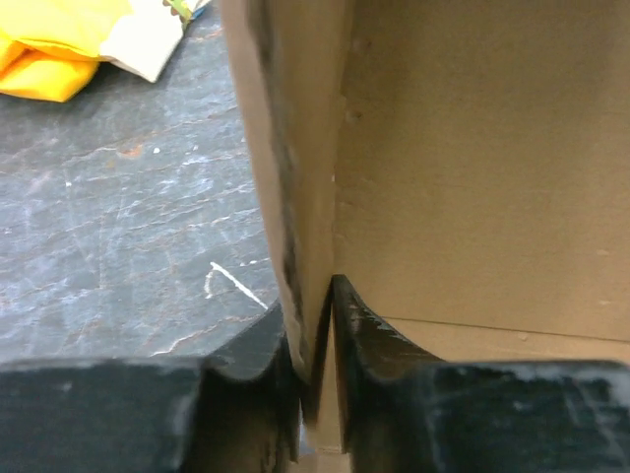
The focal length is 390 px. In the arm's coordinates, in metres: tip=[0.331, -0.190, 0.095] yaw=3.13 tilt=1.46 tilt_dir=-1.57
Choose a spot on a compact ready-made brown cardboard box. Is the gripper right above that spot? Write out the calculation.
Compact ready-made brown cardboard box: at (440, 143)
Going straight down, the gripper lands at: (327, 348)
Offset right in the image ≈ 0.045 m
Offset up in the image ≈ 0.029 m
Image right, in the arm's axes = (cos(yaw), sin(yaw)) = (cos(3.13), sin(3.13)) = (-1.000, 0.012)
Image up, in the arm's axes = (-sin(yaw), cos(yaw)) = (-0.012, -1.000)
Move = offset right × image right + offset up × image up = 0.045 × (-1.000, 0.012) + 0.029 × (-0.012, -1.000) = (-0.045, -0.028) m
Goal = tip + move = (0.331, -0.190) + (-0.045, -0.028) = (0.286, -0.218) m
Length of the move = √((-0.045)² + (-0.028)²) = 0.053 m
Lined up (within 0.02 m)? 0.053 ≥ 0.02, so no
